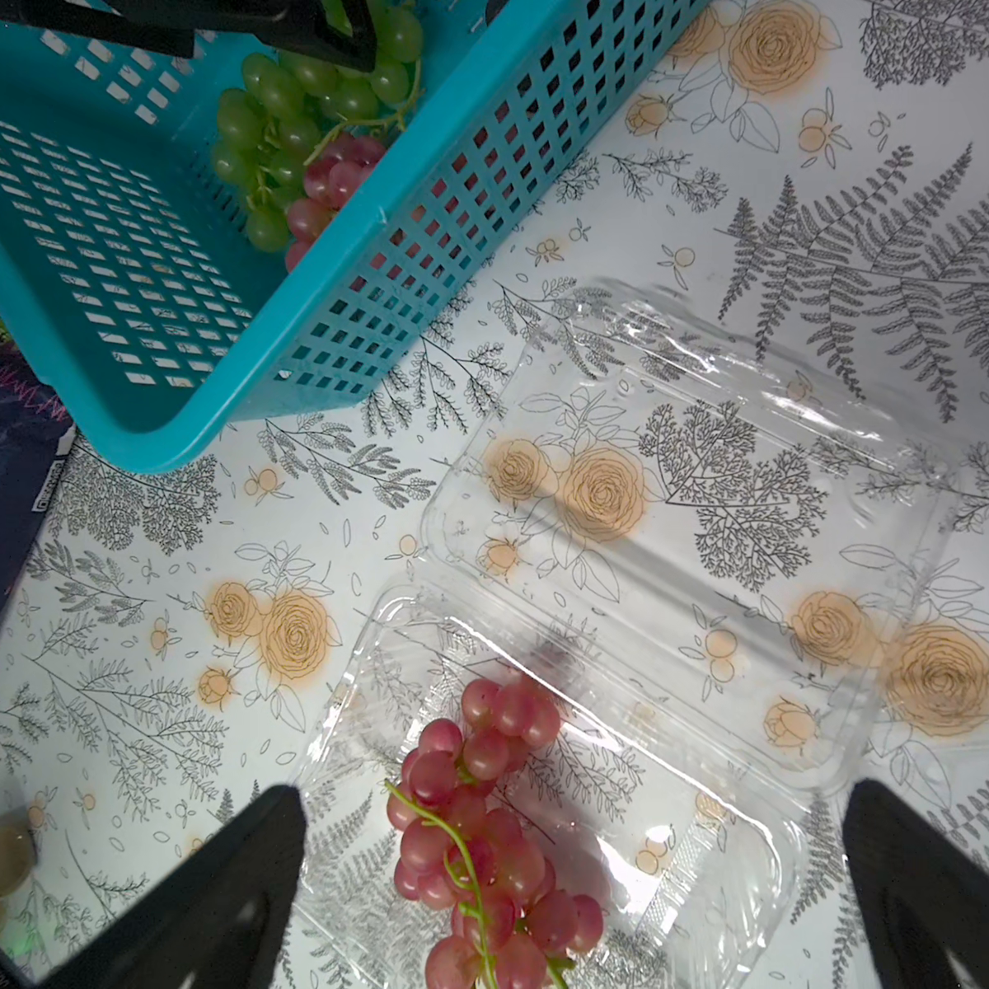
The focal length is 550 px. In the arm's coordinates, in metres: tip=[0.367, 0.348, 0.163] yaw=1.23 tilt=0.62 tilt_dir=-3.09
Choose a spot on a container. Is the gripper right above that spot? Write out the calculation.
Container: pixel (650, 520)
Where the gripper would land: (659, 662)
Offset right in the picture ~ -0.003 m
Offset up in the picture ~ 0.057 m
Picture right, in the arm's axes = (cos(yaw), sin(yaw)) = (cos(1.23), sin(1.23)) = (0.334, 0.942)
Picture up, in the arm's axes = (-sin(yaw), cos(yaw)) = (-0.942, 0.334)
Move = offset right * picture right + offset up * picture up = -0.003 * (0.334, 0.942) + 0.057 * (-0.942, 0.334) = (-0.055, 0.016) m
Goal = tip + move = (0.367, 0.348) + (-0.055, 0.016) = (0.312, 0.364) m
Length of the move = sqrt((-0.055)**2 + 0.016**2) = 0.057 m
Lined up (within 0.02 m)? 0.057 >= 0.02, so no
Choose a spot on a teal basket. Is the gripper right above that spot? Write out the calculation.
Teal basket: pixel (51, 132)
Where the gripper would land: (659, 662)
Offset right in the picture ~ -0.285 m
Offset up in the picture ~ 0.232 m
Picture right, in the arm's axes = (cos(yaw), sin(yaw)) = (cos(1.23), sin(1.23)) = (0.334, 0.942)
Picture up, in the arm's axes = (-sin(yaw), cos(yaw)) = (-0.942, 0.334)
Move = offset right * picture right + offset up * picture up = -0.285 * (0.334, 0.942) + 0.232 * (-0.942, 0.334) = (-0.314, -0.191) m
Goal = tip + move = (0.367, 0.348) + (-0.314, -0.191) = (0.053, 0.157) m
Length of the move = sqrt((-0.314)**2 + (-0.191)**2) = 0.368 m
Lined up (within 0.02 m)? 0.368 >= 0.02, so no
